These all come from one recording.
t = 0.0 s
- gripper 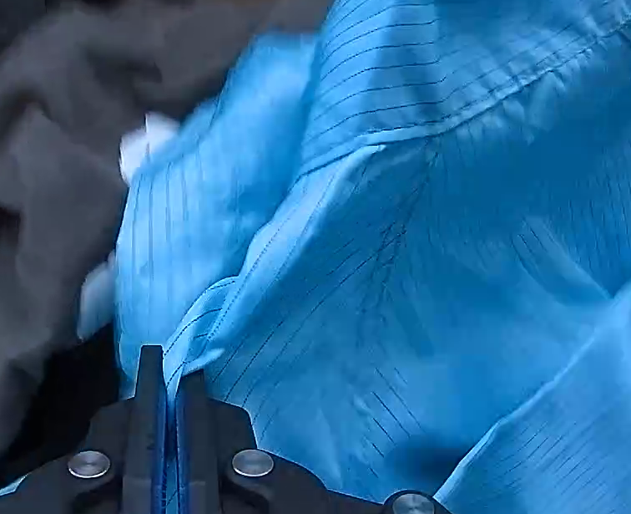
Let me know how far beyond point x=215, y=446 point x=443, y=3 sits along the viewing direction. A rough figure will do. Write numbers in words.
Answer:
forty-six millimetres
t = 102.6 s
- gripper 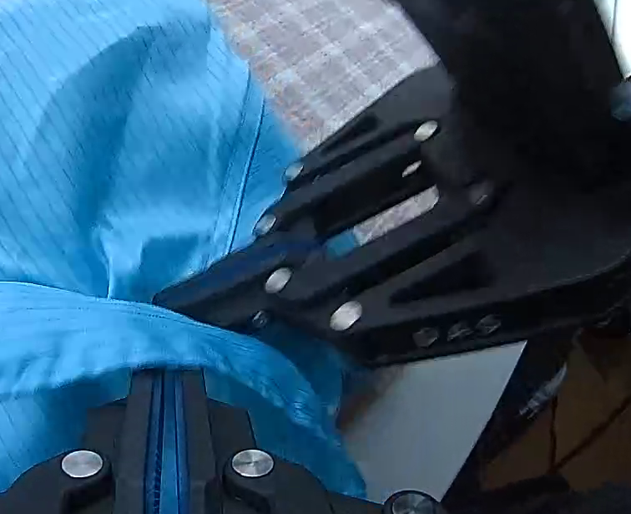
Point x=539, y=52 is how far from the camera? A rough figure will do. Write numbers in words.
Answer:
eighty-two millimetres
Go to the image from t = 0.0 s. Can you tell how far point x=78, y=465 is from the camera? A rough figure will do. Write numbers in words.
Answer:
seventy-three millimetres
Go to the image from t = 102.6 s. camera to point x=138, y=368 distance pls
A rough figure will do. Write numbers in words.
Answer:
one hundred nine millimetres
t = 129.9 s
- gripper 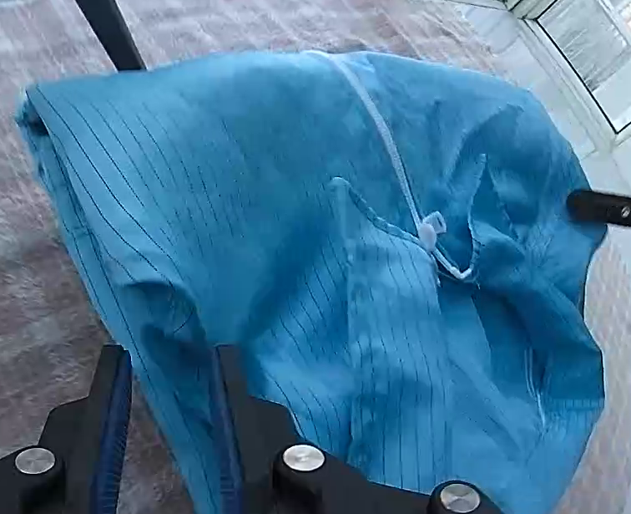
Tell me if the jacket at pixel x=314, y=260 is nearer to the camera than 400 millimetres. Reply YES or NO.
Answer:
YES
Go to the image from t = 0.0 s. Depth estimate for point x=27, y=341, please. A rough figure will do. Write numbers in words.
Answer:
one hundred forty-three millimetres
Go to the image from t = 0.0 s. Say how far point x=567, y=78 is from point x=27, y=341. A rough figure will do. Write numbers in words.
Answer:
one hundred ninety-three millimetres
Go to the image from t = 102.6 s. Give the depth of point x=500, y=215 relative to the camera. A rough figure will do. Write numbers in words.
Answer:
one hundred twenty-three millimetres
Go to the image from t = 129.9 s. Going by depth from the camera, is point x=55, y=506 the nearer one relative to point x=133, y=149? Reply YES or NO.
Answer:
YES
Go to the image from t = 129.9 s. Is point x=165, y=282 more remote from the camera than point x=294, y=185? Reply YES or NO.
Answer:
NO
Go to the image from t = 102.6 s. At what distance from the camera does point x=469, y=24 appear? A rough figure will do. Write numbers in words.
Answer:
ninety-one millimetres
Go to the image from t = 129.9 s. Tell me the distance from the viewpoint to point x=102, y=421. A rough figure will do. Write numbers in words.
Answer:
eighty-two millimetres
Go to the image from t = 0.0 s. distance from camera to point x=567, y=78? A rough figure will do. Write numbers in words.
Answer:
one hundred forty-five millimetres
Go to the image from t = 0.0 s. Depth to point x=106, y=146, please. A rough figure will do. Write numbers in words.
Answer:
one hundred seventy-four millimetres
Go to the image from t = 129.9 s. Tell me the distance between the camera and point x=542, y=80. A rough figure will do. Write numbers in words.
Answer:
eight hundred ninety-four millimetres
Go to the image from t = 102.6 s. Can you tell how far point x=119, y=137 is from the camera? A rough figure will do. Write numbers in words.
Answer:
one hundred seventy-eight millimetres
